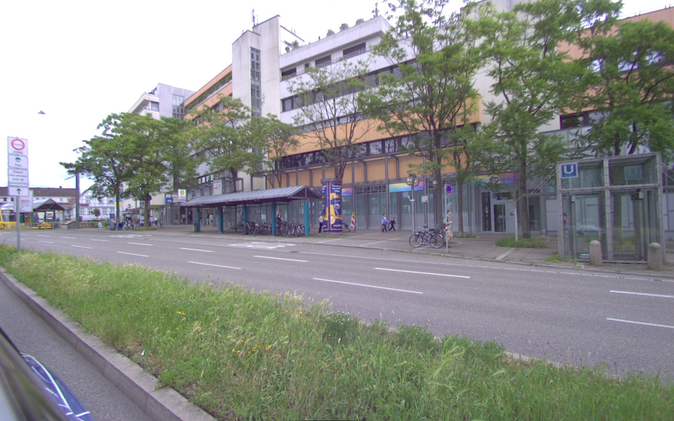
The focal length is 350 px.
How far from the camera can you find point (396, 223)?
31924 millimetres

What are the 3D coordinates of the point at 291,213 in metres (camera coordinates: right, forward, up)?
(-4.47, 39.17, -0.41)

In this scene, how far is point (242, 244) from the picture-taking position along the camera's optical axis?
22678 mm

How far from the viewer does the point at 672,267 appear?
34.3 feet

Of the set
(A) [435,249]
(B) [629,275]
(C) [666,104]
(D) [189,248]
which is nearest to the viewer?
(B) [629,275]

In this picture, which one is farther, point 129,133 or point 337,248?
point 129,133

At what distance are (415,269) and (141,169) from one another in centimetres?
3669

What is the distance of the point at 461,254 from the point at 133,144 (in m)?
32.9

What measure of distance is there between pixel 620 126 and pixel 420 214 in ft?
59.5

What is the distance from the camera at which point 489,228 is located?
31.9m

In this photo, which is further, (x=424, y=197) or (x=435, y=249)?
(x=424, y=197)

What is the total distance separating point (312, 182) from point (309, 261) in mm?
24393

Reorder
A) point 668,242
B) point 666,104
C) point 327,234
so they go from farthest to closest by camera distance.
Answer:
point 327,234 > point 666,104 > point 668,242

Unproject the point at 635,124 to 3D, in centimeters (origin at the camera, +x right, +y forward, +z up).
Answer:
(1304, 1504, 353)

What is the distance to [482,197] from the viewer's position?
27.7 metres

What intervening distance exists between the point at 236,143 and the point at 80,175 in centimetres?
2246

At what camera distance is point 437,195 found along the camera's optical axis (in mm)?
24644

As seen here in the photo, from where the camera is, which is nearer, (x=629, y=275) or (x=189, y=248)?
(x=629, y=275)

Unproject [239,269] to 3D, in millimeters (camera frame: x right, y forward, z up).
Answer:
(-2874, 10881, -1818)

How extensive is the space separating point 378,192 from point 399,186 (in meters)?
2.01

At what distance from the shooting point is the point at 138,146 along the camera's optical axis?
38000 mm

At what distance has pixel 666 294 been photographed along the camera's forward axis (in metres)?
7.24

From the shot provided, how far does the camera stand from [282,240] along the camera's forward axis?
24053 mm
